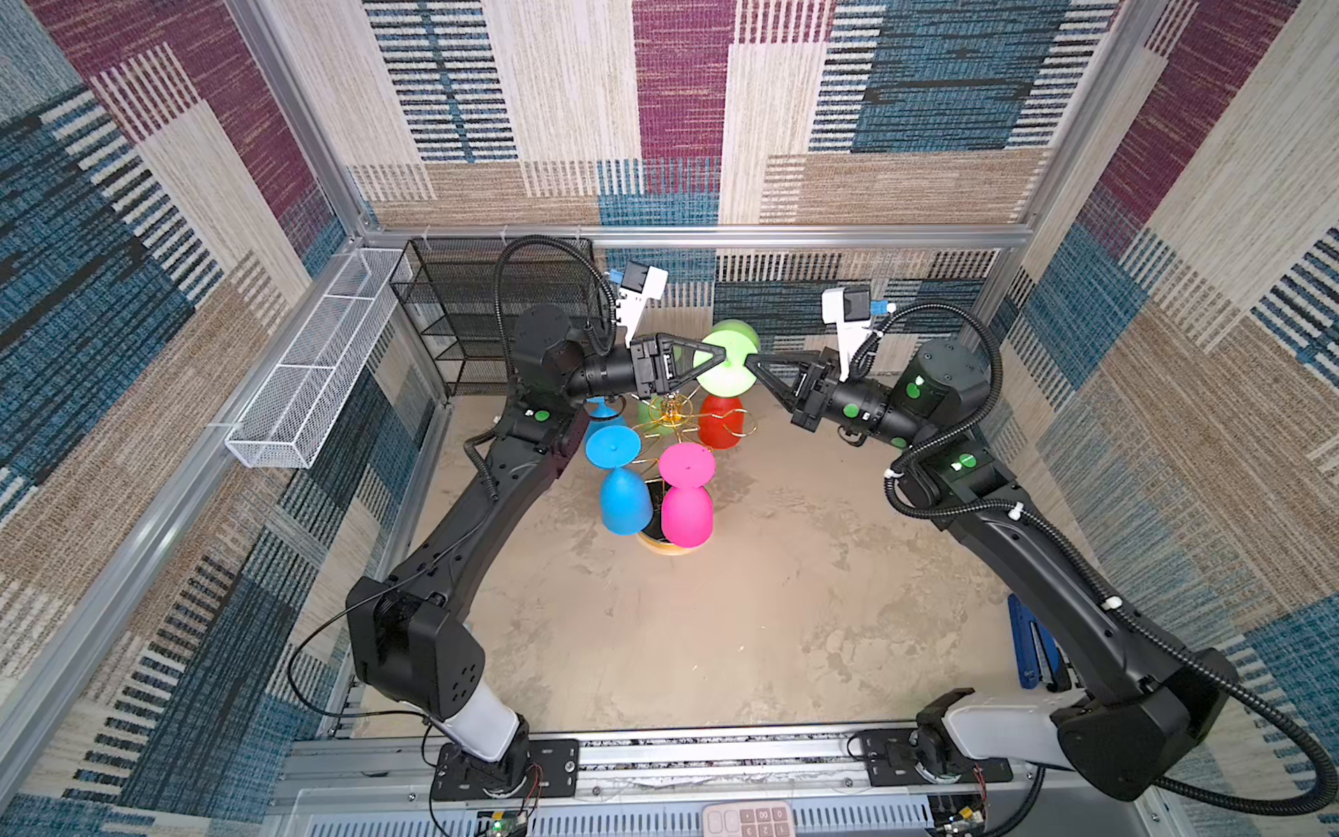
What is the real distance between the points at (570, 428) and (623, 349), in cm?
10.5
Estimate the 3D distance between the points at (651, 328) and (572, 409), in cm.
61.9
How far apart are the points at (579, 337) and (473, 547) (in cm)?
22.1
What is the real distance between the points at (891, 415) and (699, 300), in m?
0.64
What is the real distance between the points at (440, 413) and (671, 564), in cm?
69.1
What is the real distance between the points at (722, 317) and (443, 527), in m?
0.80
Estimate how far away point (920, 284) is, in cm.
108.0
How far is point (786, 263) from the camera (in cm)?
103.9
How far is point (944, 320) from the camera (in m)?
1.15
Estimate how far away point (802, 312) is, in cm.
113.1
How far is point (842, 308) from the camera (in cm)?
52.8
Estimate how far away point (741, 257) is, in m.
1.02
